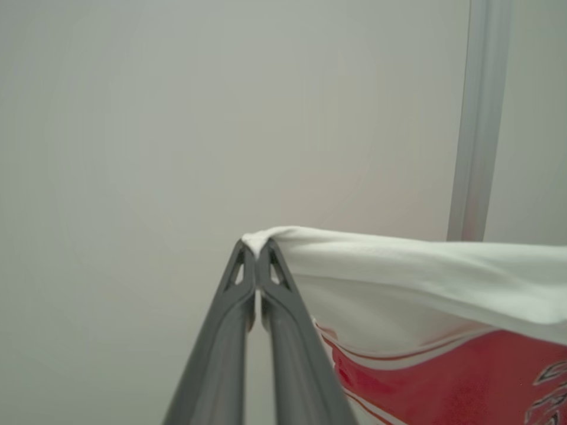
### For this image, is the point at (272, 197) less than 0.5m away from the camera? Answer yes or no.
yes

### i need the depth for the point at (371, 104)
0.349m

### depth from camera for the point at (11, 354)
0.309m

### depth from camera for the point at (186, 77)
0.295m

